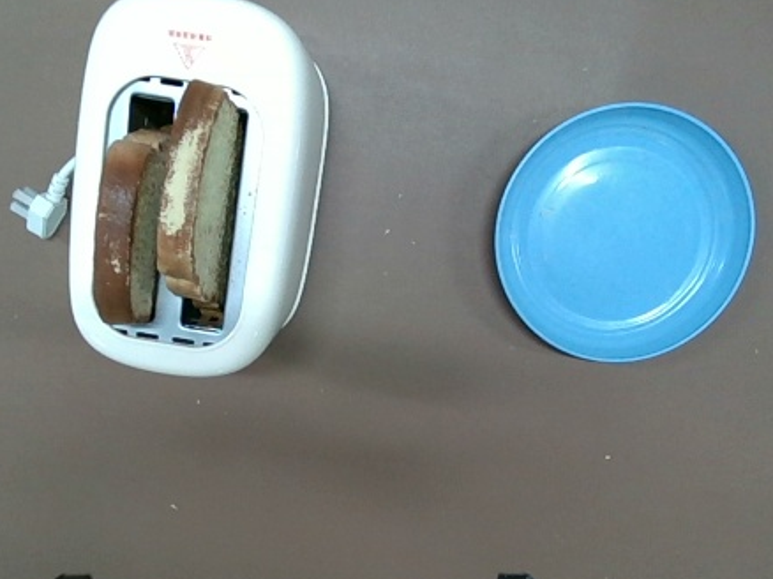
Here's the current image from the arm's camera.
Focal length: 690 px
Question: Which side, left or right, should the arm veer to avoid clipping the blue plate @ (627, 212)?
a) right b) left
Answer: b

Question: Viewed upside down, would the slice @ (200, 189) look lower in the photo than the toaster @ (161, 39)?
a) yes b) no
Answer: b

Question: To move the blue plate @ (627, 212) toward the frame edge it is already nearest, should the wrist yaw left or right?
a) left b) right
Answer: a

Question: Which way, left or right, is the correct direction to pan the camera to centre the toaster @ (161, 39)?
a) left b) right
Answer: a

